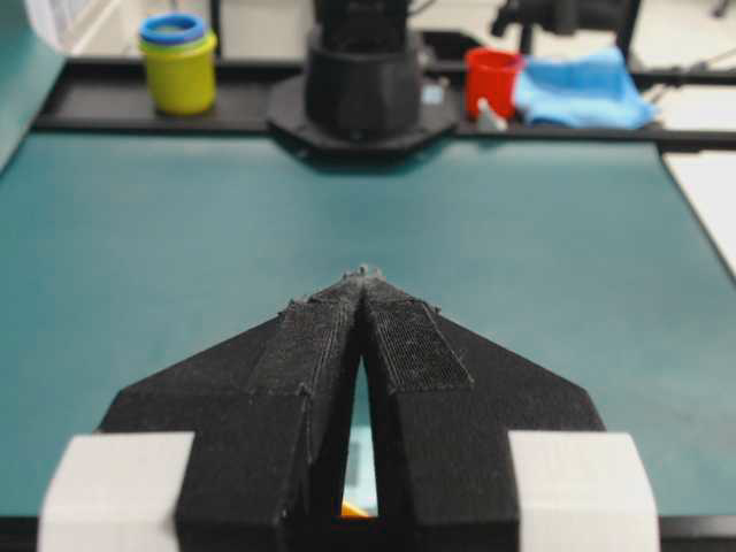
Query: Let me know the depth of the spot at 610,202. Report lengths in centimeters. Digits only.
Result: 70.9
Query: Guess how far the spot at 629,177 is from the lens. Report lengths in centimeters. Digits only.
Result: 75.0
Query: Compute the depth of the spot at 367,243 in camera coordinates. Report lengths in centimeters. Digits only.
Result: 64.5
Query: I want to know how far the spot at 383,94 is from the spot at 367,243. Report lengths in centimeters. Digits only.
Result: 18.2
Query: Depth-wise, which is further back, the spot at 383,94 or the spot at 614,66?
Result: spot at 614,66
